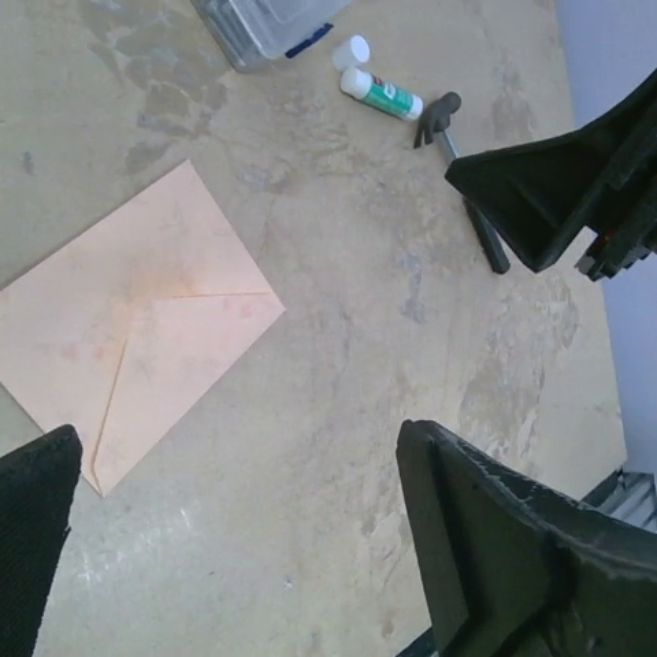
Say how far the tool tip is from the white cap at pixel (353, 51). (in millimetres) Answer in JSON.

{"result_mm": 358}

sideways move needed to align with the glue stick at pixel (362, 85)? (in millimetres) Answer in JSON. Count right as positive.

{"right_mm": 69}

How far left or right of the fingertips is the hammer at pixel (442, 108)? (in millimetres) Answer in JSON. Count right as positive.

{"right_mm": 145}

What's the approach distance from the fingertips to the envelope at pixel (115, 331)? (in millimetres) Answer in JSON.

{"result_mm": 129}

